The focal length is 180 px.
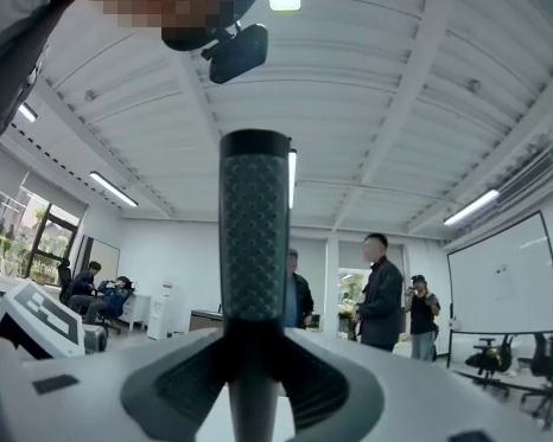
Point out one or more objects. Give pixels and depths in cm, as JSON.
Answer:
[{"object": "textured shaft", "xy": [255, 230], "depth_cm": 6.6}]

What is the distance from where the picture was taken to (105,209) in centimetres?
329.0

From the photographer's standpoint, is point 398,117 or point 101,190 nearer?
point 398,117

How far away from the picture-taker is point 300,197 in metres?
3.132

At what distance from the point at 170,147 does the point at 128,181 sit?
46.93 inches

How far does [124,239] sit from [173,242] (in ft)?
5.107

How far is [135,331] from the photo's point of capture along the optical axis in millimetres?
2438

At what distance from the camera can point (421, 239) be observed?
3.678m

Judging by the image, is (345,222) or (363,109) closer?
(363,109)

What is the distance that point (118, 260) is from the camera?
133.63 inches

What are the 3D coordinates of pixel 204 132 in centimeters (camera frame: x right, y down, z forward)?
(-75.7, -98.4, 176.3)

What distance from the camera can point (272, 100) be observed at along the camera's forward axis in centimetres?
159.7

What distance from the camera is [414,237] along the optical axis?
3.705 meters

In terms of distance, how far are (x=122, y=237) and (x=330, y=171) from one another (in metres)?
4.962

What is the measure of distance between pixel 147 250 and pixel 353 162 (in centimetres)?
445.8

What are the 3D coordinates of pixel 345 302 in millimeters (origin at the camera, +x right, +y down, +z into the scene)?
(1453, 1645, 3356)

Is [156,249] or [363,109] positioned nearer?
[363,109]

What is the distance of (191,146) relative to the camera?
212.3 centimetres
